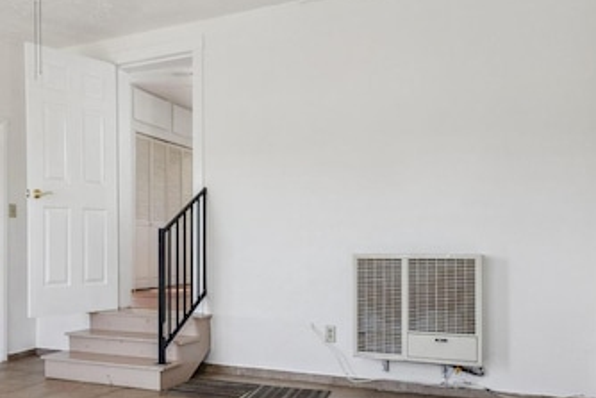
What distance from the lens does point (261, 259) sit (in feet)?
13.6

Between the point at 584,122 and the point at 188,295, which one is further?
the point at 188,295

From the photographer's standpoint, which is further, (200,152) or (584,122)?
(200,152)

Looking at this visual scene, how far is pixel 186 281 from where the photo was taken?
13.9 feet

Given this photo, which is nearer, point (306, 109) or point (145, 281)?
point (306, 109)

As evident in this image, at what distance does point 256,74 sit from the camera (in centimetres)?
430

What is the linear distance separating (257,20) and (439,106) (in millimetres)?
1486

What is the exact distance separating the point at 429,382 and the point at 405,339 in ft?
1.26

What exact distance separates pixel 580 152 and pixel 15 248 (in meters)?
4.28

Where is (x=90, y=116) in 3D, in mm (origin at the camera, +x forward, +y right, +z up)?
(4509, -1676, 649)

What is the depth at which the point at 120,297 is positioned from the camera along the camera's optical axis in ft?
15.3

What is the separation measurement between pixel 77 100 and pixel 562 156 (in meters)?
3.43

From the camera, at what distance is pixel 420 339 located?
3483 millimetres

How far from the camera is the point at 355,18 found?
407 centimetres

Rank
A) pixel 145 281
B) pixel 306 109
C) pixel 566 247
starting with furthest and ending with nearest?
pixel 145 281 > pixel 306 109 > pixel 566 247

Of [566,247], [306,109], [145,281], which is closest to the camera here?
[566,247]

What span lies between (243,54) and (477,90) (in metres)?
1.68

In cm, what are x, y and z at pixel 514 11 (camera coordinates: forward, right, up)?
(373, 129, 111)

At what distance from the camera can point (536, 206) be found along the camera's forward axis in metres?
3.57

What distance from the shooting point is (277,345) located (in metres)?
4.04

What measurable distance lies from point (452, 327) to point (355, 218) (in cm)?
95

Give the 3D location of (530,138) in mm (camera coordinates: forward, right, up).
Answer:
(3621, 1376, 344)

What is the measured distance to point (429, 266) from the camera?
3551 mm
